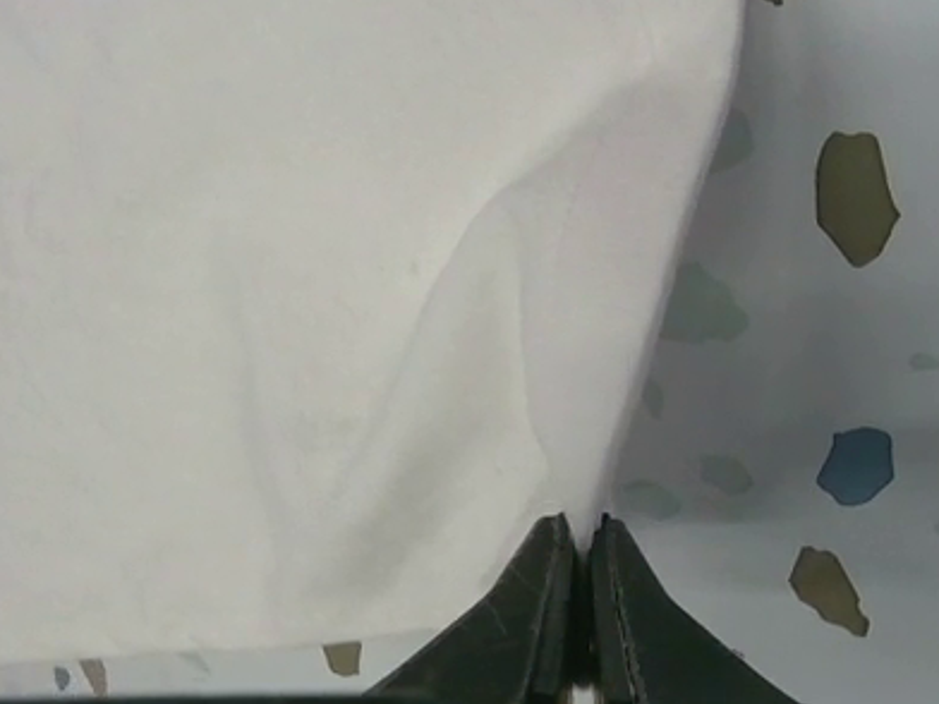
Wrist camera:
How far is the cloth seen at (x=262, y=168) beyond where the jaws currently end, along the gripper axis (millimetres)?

roughly 80 mm

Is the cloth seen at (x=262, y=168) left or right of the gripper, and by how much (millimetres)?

66 mm to the left

